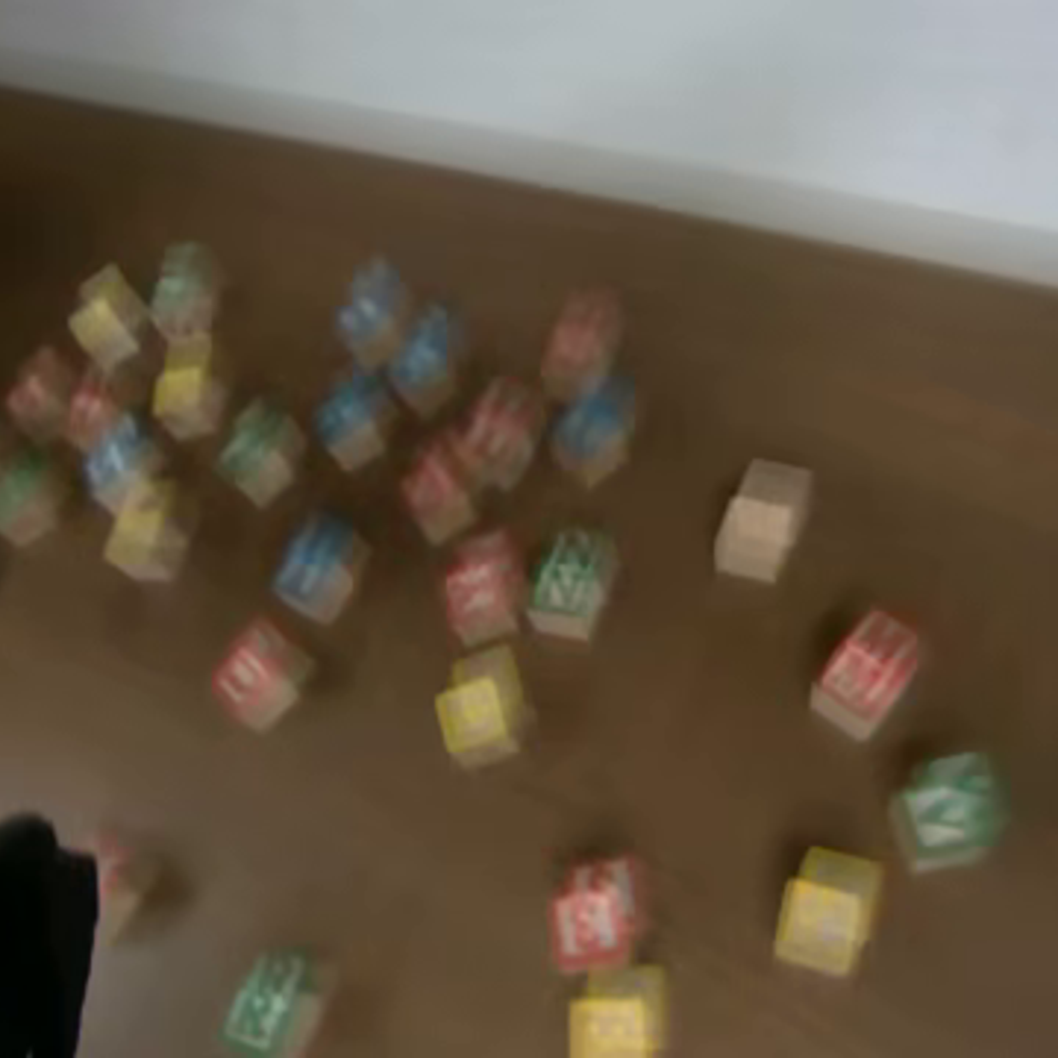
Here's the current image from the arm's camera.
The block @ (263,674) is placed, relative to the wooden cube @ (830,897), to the left in this shot.
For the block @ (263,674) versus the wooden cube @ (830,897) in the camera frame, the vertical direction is up.
